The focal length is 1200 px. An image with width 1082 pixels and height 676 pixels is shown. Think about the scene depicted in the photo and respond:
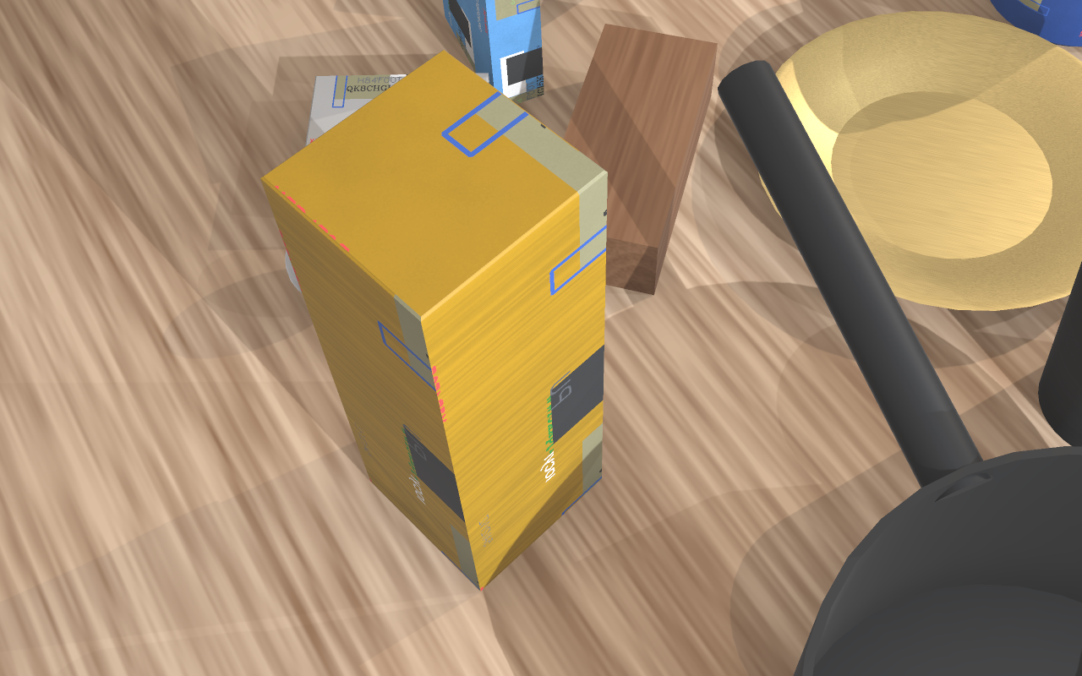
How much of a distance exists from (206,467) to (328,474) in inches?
2.14

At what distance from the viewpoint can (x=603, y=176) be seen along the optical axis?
0.342 metres

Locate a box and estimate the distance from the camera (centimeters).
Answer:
[457, 305], 32.7 centimeters

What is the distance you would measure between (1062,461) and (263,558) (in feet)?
1.024

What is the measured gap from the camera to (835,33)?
0.624 m

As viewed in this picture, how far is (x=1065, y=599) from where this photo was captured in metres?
0.478

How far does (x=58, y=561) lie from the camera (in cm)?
50.5

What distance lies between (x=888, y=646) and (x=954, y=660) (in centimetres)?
2.5

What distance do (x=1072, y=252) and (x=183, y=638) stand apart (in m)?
0.429

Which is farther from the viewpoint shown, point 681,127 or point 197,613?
point 681,127

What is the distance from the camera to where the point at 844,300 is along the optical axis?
41.4 centimetres

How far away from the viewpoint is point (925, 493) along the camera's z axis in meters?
0.384

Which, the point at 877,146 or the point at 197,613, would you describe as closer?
the point at 197,613

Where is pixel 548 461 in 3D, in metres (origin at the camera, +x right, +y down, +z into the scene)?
(0.003, 0.047, 0.454)

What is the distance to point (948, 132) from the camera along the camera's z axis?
0.608 metres

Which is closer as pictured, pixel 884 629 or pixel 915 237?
pixel 884 629

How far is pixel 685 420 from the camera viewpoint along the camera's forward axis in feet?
1.741

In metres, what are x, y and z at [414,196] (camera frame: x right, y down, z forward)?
(-0.036, -0.040, 0.339)
